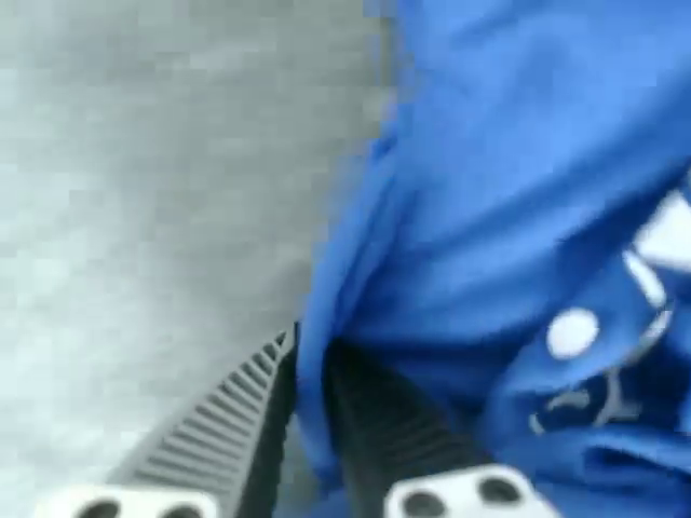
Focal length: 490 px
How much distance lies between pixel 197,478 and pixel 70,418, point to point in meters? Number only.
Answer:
0.082
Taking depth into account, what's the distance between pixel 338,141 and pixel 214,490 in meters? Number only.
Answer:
0.078
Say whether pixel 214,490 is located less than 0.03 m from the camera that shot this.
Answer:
No.
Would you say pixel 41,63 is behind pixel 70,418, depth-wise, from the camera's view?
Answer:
No.
